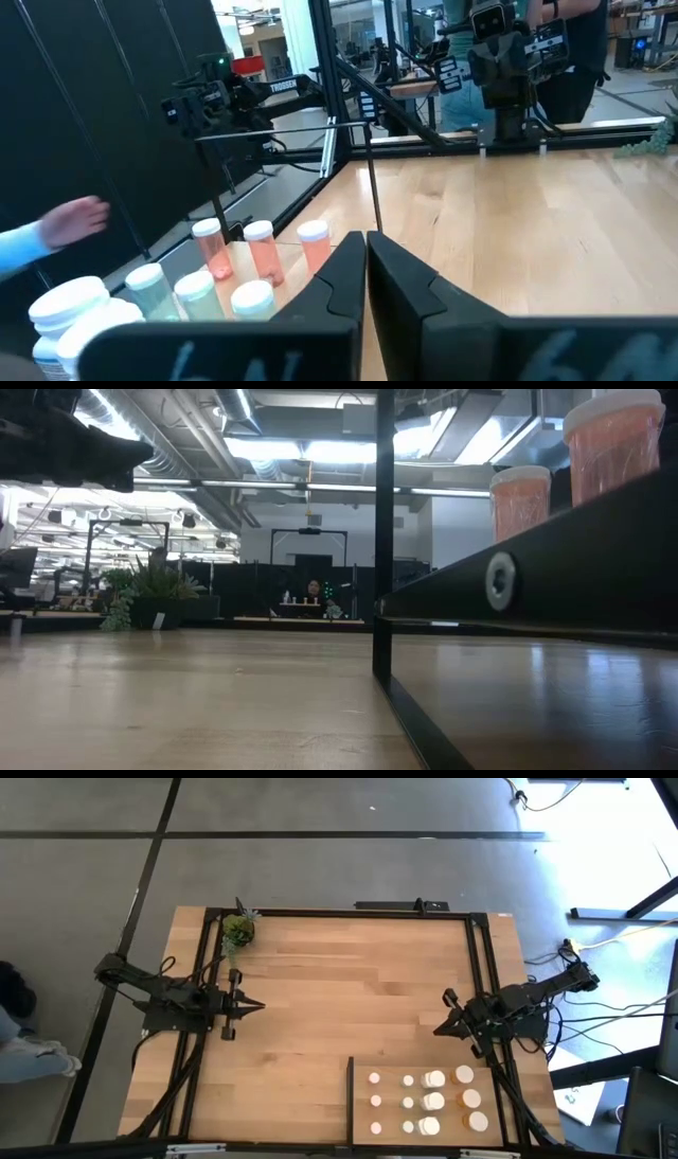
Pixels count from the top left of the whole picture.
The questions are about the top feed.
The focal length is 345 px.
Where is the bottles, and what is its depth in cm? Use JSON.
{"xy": [255, 254], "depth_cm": 32.7}
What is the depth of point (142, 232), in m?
2.308
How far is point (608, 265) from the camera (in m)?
0.341
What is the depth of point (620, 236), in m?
0.379
